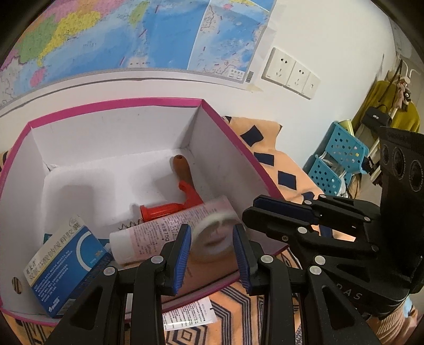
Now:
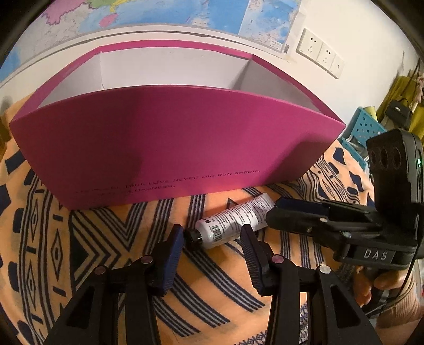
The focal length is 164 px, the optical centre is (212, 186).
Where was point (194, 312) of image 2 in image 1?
out of view
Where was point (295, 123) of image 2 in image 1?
[216, 287]
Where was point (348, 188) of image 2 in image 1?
hidden
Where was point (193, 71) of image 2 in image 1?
[132, 133]
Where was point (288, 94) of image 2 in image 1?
[239, 169]
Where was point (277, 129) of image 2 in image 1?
[192, 296]
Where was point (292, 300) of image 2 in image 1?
on the gripper
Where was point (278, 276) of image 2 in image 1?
on the gripper
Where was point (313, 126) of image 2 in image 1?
hidden
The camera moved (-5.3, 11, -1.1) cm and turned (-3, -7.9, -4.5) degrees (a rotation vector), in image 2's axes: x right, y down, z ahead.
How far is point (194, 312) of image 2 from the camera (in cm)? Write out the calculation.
Match in image 1: out of view, so can't triangulate
Estimated depth ≈ 9.4 cm
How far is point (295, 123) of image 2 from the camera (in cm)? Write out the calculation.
Match in image 1: (216, 287)
Lens distortion: too large to triangulate
Estimated depth ≈ 10.7 cm
